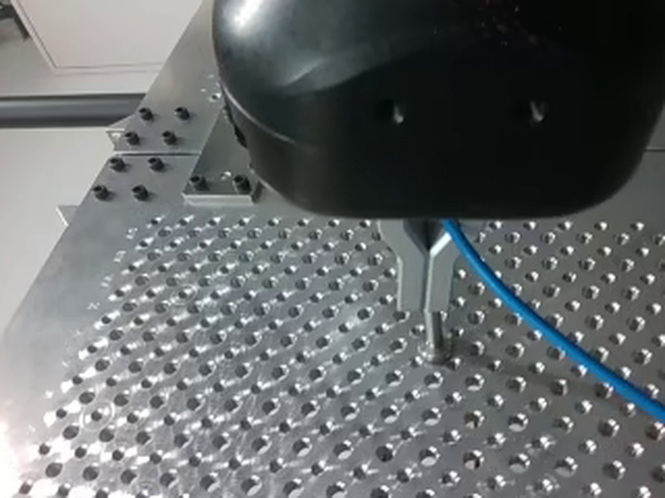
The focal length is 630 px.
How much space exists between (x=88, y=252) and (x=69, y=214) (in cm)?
6.9

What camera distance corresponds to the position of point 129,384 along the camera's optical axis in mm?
342

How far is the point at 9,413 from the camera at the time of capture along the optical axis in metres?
0.34

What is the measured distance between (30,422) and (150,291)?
0.308 feet

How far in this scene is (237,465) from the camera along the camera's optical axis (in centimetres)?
30.0

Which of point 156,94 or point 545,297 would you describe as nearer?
point 545,297

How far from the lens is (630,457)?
0.27 meters

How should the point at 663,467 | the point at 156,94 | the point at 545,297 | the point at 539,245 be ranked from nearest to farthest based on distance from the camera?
the point at 663,467 → the point at 545,297 → the point at 539,245 → the point at 156,94

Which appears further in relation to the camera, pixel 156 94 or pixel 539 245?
pixel 156 94

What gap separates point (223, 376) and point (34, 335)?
0.403 feet

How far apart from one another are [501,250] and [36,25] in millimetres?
1890

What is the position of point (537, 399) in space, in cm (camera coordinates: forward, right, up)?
(29.5, 9.8, -7.2)

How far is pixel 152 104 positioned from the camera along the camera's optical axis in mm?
524

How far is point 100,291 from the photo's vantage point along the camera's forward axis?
1.286 ft

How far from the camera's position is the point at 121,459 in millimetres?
313

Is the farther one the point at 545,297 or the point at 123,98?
the point at 123,98

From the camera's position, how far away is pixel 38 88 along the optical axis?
1958 millimetres

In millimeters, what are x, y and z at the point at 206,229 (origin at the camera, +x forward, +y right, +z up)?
(414, -81, 13)

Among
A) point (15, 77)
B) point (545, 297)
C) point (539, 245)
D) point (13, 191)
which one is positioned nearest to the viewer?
point (545, 297)

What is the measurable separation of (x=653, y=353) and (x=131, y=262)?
0.30 metres

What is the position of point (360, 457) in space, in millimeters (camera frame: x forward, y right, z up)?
(291, 13, -97)

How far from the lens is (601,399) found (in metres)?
0.29

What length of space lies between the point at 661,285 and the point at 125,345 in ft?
0.96
